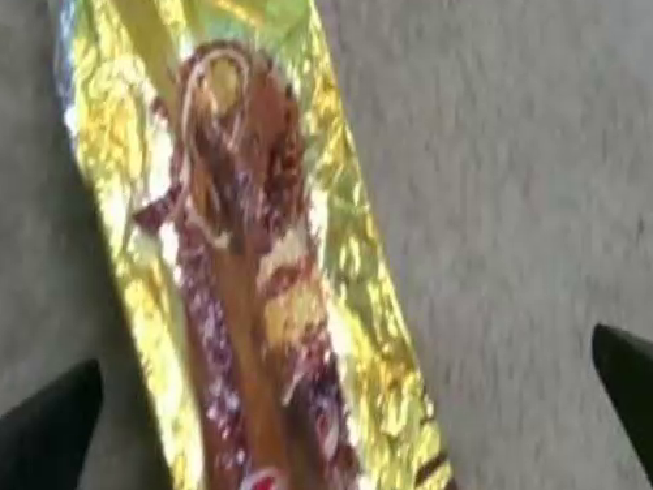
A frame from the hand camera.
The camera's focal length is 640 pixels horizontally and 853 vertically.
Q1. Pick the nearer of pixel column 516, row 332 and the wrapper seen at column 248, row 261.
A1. wrapper seen at column 248, row 261

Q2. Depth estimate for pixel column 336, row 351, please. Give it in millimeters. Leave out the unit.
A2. 133

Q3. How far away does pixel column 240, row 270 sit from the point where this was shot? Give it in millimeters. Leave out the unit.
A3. 129

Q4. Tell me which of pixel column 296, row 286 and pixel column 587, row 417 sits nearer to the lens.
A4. pixel column 296, row 286

